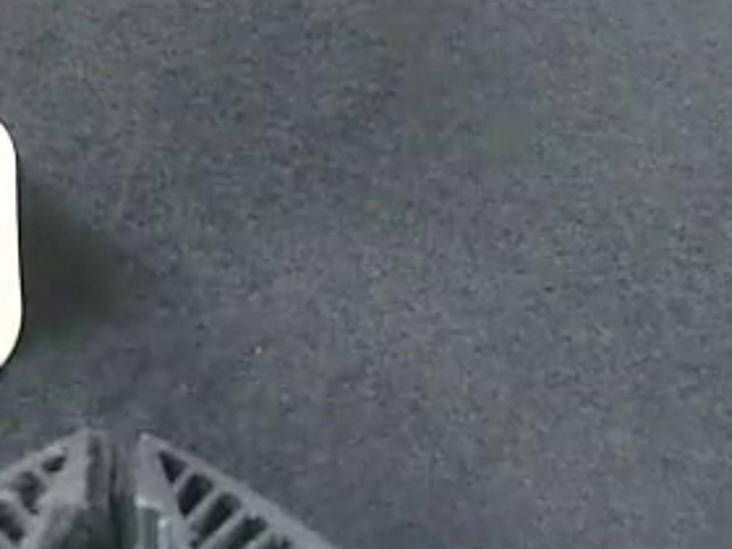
Prompt: From the camera, how far is point (92, 48) (centimeters)?
Response: 25.1 centimeters

Prompt: I want to know how far point (247, 380) is from the camera. (in centimeters)
Response: 21.1 centimeters

Prompt: Say the depth of point (288, 351). (in centimeters)
Response: 21.5 centimeters

